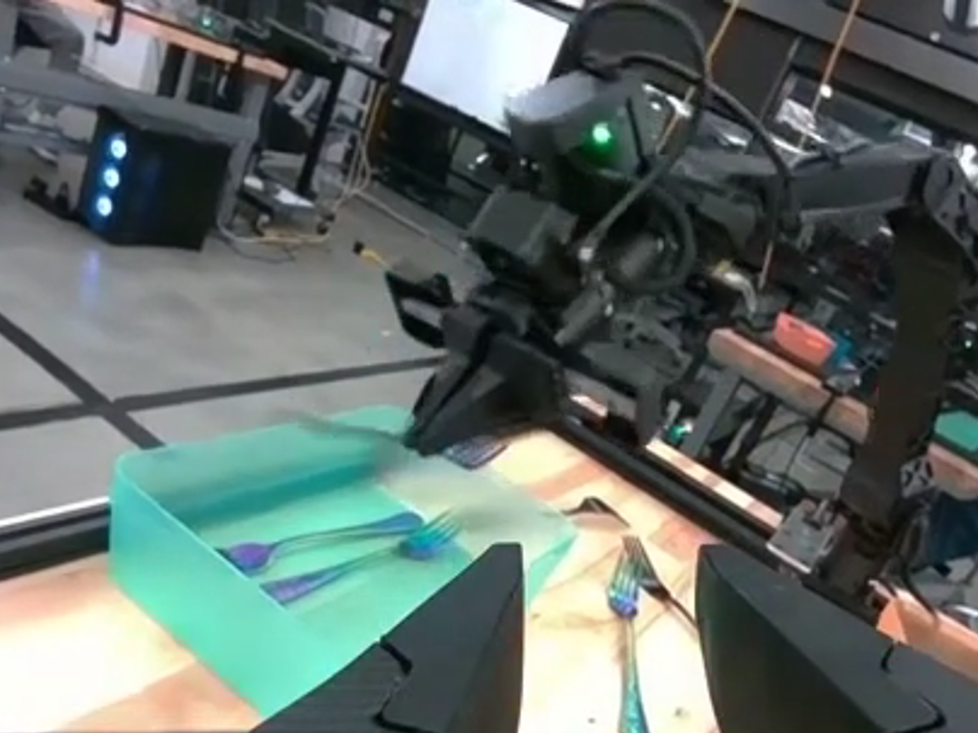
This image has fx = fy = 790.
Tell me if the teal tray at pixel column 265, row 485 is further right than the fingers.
nope
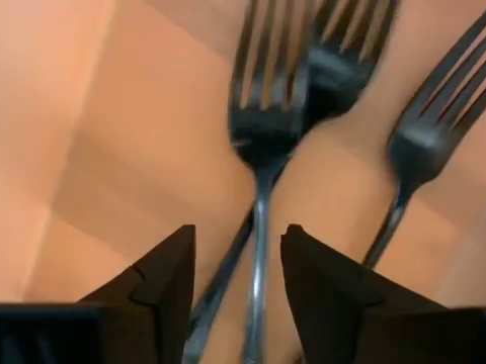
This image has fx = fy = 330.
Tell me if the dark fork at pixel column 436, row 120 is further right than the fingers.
yep
